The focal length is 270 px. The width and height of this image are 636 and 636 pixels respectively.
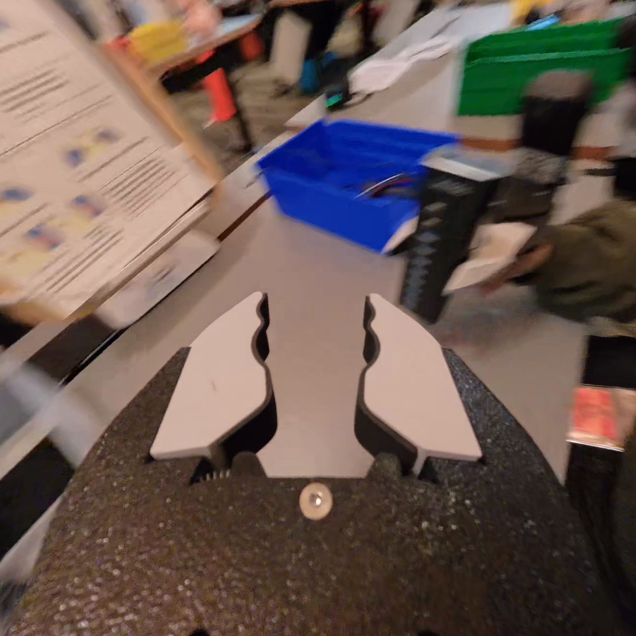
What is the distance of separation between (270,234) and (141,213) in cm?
21.6

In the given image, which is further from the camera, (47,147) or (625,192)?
(625,192)

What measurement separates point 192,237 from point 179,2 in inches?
84.99

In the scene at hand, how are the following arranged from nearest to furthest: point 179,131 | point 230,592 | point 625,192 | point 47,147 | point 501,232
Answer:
point 230,592 < point 501,232 < point 47,147 < point 179,131 < point 625,192

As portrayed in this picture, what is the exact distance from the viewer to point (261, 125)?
8.898 feet

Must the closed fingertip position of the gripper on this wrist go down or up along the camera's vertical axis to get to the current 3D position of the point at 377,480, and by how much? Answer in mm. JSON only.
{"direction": "down", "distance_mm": 43}

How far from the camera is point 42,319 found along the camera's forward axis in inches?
12.59

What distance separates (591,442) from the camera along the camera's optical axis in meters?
0.296

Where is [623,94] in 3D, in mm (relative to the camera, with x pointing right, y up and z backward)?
(661, 484, -577)

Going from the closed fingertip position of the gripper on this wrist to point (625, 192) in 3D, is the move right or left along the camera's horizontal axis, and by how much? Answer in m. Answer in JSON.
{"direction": "right", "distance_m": 0.876}

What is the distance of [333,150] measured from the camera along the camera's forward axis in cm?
58.7

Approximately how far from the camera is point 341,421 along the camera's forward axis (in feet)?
1.004

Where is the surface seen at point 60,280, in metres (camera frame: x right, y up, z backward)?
(-0.308, 0.044, -0.319)

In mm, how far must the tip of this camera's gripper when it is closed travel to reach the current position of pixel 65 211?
375

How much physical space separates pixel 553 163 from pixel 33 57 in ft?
1.836

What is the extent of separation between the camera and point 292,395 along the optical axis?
1.092ft

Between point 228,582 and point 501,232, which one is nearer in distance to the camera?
point 228,582

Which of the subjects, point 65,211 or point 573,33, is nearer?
point 65,211

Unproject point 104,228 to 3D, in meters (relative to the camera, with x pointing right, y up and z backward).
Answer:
(-0.279, 0.117, -0.348)

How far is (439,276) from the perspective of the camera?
0.232 meters

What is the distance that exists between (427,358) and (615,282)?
0.326 metres

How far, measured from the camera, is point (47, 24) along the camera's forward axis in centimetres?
31.4

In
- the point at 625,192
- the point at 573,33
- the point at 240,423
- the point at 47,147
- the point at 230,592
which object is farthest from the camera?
the point at 625,192

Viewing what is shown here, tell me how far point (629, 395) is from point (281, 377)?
407 millimetres

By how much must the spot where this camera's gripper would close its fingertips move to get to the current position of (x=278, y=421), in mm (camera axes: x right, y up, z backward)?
(-47, -134, -175)

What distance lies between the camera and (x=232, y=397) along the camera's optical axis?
0.073 meters

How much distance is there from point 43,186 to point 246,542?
17.77 inches
